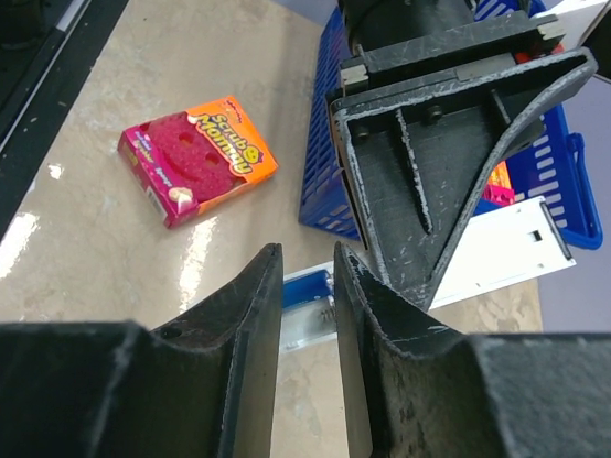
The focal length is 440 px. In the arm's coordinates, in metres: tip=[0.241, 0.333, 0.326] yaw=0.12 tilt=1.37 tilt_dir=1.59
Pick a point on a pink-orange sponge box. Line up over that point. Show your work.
Pink-orange sponge box: pixel (199, 155)
Going straight down, the gripper lands at: (151, 356)
Offset right in the picture ≈ 0.009 m
Offset up in the picture ≈ 0.197 m
Picture right, in the arm's axes = (cos(yaw), sin(yaw)) = (cos(0.12), sin(0.12)) = (0.993, 0.120)
Picture up, in the arm's axes = (-sin(yaw), cos(yaw)) = (-0.120, 0.993)
Move = offset right · picture right + offset up · picture up = 0.009 · (0.993, 0.120) + 0.197 · (-0.120, 0.993) = (-0.015, 0.197) m
Target = tip + move = (0.241, 0.333) + (-0.015, 0.197) = (0.226, 0.530) m
Distance to move = √((-0.015)² + 0.197²) = 0.198 m
Lined up to begin with (within 0.02 m)? 0.198 ≥ 0.02, so no
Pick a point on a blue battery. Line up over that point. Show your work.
Blue battery: pixel (308, 286)
Going straight down, the gripper lands at: (151, 356)
Offset right in the picture ≈ 0.010 m
Offset up in the picture ≈ -0.005 m, after correcting for the viewing angle (in raw pixels, the point is above the landing spot)
Picture right, in the arm's axes = (cos(yaw), sin(yaw)) = (cos(0.12), sin(0.12)) = (0.993, 0.120)
Picture up, in the arm's axes = (-sin(yaw), cos(yaw)) = (-0.120, 0.993)
Move = offset right · picture right + offset up · picture up = 0.010 · (0.993, 0.120) + (-0.005) · (-0.120, 0.993) = (0.011, -0.004) m
Target = tip + move = (0.241, 0.333) + (0.011, -0.004) = (0.252, 0.329) m
Distance to move = √(0.011² + (-0.004)²) = 0.012 m
Lined up to begin with (within 0.02 m)? 0.012 < 0.02, so yes
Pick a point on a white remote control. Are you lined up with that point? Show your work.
White remote control: pixel (503, 248)
Going straight down, the gripper lands at: (151, 356)
Offset right in the picture ≈ 0.074 m
Offset up in the picture ≈ 0.008 m
Picture right, in the arm's axes = (cos(yaw), sin(yaw)) = (cos(0.12), sin(0.12)) = (0.993, 0.120)
Picture up, in the arm's axes = (-sin(yaw), cos(yaw)) = (-0.120, 0.993)
Move = offset right · picture right + offset up · picture up = 0.074 · (0.993, 0.120) + 0.008 · (-0.120, 0.993) = (0.073, 0.017) m
Target = tip + move = (0.241, 0.333) + (0.073, 0.017) = (0.314, 0.350) m
Distance to move = √(0.073² + 0.017²) = 0.075 m
Lined up (within 0.02 m)? 0.075 ≥ 0.02, so no
